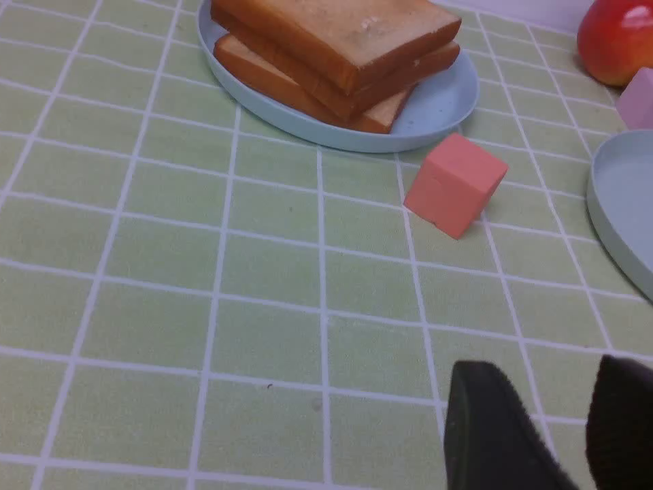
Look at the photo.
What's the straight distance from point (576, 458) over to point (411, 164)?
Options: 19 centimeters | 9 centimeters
19 centimeters
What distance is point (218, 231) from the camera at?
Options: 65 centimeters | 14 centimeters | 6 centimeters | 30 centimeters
30 centimeters
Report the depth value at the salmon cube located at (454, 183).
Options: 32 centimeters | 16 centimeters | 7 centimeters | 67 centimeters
32 centimeters
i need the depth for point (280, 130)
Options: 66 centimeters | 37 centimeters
37 centimeters
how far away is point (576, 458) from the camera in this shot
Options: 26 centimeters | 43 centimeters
26 centimeters
